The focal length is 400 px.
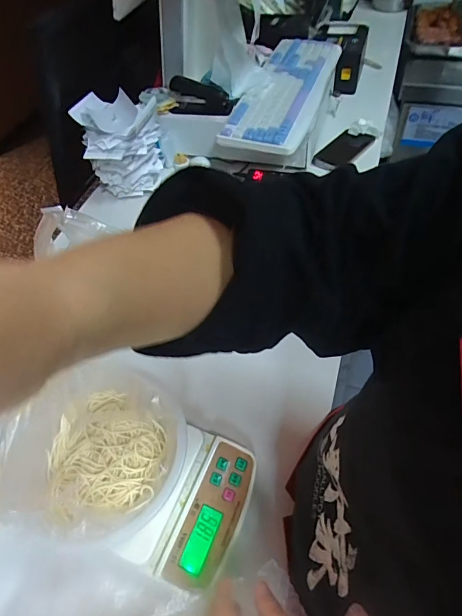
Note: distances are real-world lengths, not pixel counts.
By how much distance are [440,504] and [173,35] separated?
834 millimetres

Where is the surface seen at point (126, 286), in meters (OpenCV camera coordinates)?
(-0.040, -0.008, 0.152)

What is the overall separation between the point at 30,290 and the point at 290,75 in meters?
0.875

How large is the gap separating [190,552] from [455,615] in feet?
1.002

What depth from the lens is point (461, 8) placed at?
1.242m

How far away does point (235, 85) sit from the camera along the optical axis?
77.9 centimetres

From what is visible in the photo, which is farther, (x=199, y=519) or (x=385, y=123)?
(x=385, y=123)

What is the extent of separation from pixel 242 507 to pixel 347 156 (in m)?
0.740

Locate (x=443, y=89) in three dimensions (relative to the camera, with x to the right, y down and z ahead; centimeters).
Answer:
(57.1, -58.7, 106.6)

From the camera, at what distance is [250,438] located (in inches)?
20.07

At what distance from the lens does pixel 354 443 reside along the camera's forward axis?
11.27 inches

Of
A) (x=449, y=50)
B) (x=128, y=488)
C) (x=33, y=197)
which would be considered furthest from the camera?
(x=33, y=197)

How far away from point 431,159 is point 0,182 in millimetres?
2456

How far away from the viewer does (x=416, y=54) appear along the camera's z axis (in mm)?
1138

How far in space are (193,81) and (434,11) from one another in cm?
104.1

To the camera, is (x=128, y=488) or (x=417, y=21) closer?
(x=128, y=488)

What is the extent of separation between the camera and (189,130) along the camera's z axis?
0.803 m

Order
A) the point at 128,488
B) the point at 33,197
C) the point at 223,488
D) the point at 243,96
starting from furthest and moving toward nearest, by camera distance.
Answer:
the point at 33,197 → the point at 243,96 → the point at 223,488 → the point at 128,488

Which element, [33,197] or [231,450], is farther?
[33,197]

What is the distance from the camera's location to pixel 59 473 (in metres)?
0.430

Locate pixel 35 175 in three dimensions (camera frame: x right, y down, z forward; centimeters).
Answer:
(-110.9, -75.6, 225.6)

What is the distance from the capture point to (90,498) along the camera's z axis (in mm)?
399

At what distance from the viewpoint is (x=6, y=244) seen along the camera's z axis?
198.0 centimetres
